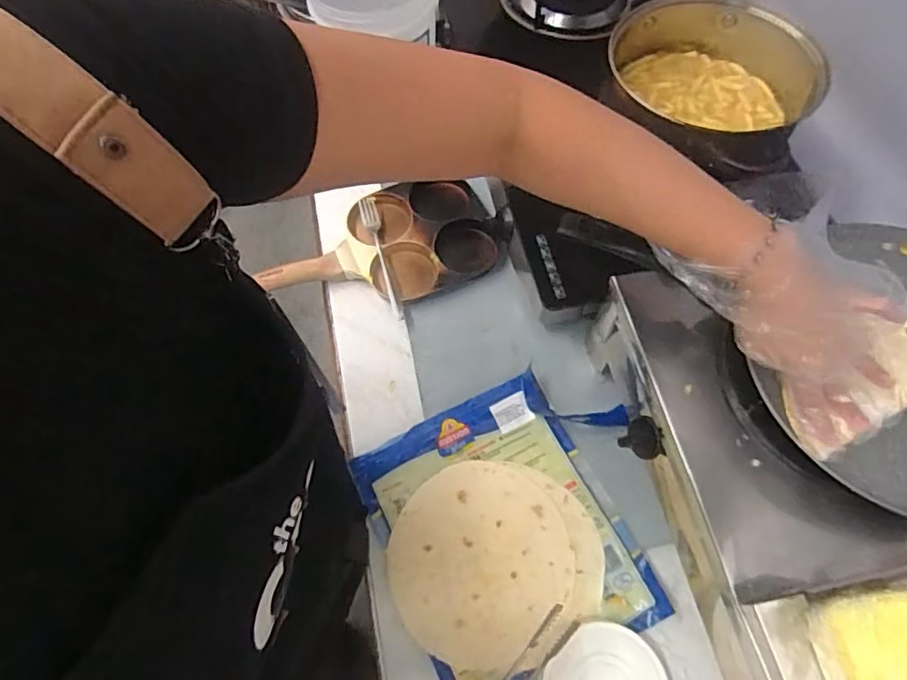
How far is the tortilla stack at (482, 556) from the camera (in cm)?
57.7
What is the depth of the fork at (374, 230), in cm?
74.0
